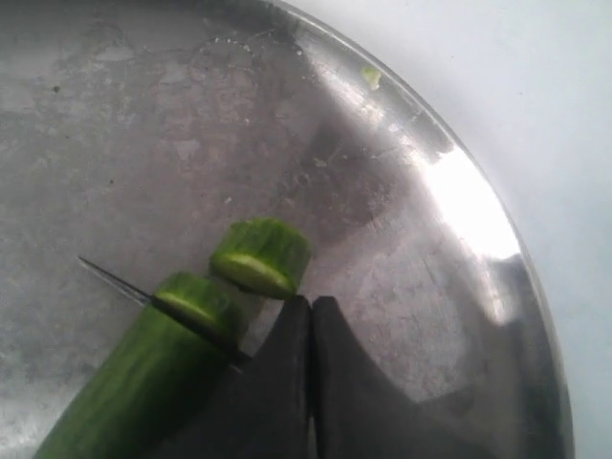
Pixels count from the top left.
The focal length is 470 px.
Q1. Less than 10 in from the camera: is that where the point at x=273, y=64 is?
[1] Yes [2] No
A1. 1

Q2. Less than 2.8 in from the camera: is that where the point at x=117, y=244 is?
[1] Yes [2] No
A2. 2

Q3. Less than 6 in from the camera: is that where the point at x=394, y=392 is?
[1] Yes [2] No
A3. 1

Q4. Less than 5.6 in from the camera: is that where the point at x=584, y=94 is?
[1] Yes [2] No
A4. 2

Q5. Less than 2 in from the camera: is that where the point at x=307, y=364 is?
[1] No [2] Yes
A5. 1

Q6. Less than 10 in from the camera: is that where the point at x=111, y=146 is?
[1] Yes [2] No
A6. 1

